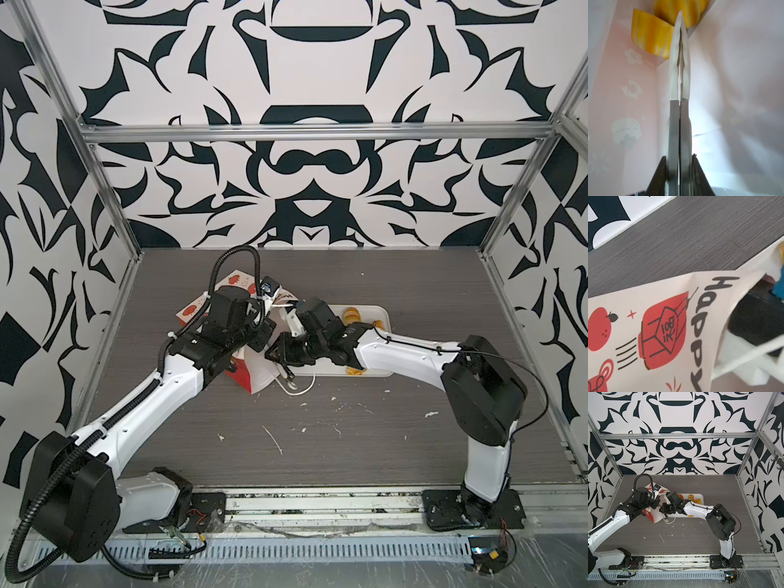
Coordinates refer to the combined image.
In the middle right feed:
> From the camera, how far is the spot at pixel (632, 317) in cm? Leave out the unit.
18.0
> What's the range from the camera to the spot at pixel (735, 256) in cm? Leave out the unit.
37.2
> Tell me how far it is between the spot at pixel (632, 317) and the spot at pixel (629, 327). Answer in cm. Leave out the unit.
0.8
> Between the spot at pixel (629, 327) and the spot at pixel (624, 227), which is at greater depth?
spot at pixel (624, 227)
